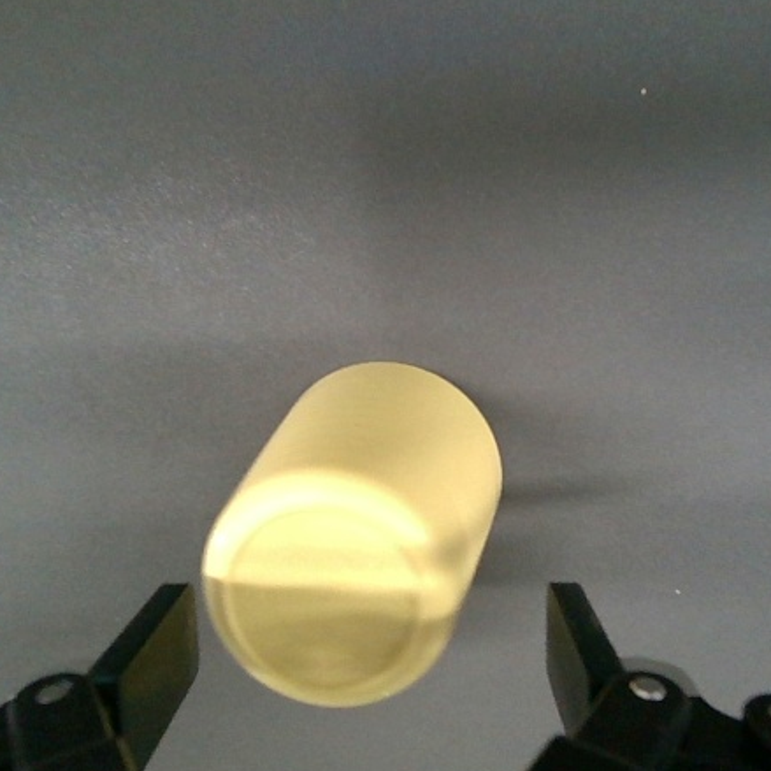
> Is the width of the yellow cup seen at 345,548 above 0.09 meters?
No.
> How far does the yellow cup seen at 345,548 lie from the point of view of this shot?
Its depth is about 5.5 inches.
